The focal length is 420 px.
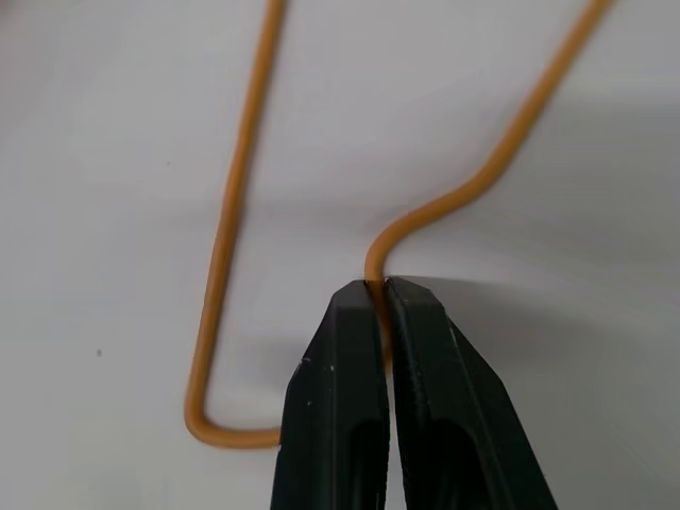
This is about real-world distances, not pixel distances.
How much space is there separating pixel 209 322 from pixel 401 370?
6.0 centimetres

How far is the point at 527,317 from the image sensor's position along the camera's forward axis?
0.094 metres

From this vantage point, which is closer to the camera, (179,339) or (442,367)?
(442,367)

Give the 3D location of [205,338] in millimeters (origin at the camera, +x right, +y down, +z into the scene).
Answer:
(-34, 22, 111)

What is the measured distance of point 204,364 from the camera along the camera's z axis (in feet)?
0.363

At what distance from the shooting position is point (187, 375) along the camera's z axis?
0.111 m

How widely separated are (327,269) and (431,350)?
4.3cm

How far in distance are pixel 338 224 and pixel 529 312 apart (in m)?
0.049

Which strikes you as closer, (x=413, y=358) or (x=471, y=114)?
(x=413, y=358)

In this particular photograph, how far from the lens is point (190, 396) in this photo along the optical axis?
11.0 cm

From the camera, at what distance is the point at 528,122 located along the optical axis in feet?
0.321

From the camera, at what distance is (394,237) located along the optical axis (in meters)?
0.102

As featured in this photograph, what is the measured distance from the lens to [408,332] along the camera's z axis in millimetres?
72

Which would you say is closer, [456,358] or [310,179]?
[456,358]

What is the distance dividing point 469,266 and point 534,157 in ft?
0.096

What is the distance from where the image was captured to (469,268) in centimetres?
9.8

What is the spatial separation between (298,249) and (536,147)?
0.062 metres

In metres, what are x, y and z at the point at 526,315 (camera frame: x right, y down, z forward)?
(0.043, 0.014, 0.094)

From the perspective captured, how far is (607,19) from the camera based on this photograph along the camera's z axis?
9.7 cm

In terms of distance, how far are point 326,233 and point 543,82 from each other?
0.206ft

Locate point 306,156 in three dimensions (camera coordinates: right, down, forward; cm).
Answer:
(-0.7, -2.6, 11.1)
